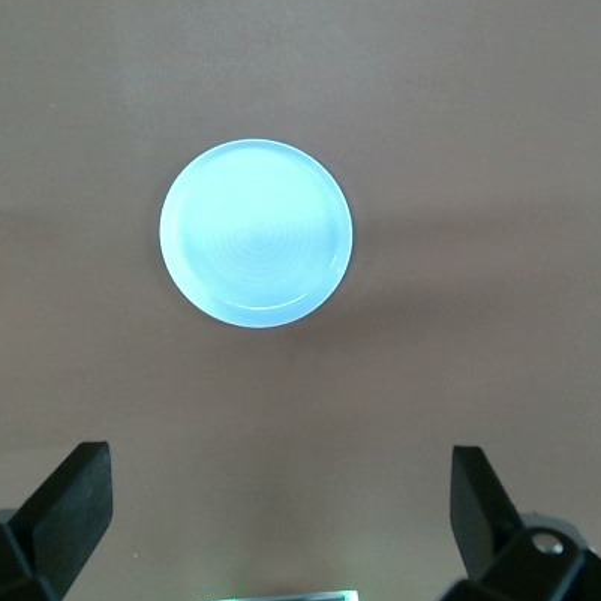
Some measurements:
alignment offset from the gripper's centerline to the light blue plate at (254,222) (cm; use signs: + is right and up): -6, 4
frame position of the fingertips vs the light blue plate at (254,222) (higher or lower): lower
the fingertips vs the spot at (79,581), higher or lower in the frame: higher
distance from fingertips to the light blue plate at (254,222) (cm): 42
